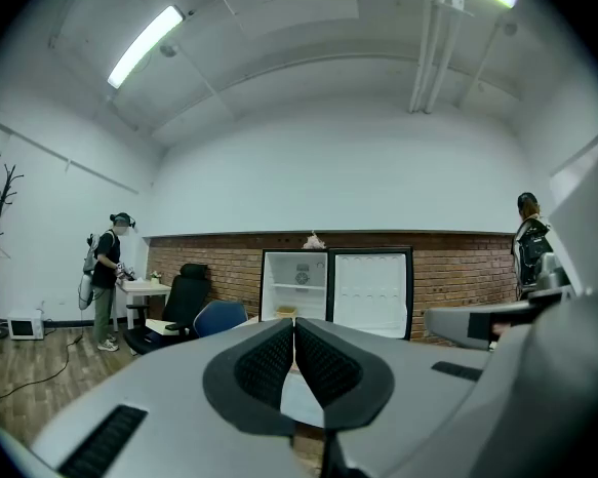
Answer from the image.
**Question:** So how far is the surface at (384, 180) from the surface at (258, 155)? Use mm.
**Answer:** 1335

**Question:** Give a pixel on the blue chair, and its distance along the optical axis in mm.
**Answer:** (217, 316), 1129 millimetres

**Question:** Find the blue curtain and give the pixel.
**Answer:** blue curtain not visible

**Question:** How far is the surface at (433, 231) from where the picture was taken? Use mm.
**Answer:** 1062

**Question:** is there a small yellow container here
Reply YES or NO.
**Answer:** YES

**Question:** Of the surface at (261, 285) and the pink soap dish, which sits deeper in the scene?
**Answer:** not in view

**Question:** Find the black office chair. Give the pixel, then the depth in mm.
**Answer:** (185, 297), 1349 millimetres

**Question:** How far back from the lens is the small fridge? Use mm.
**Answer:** 1107

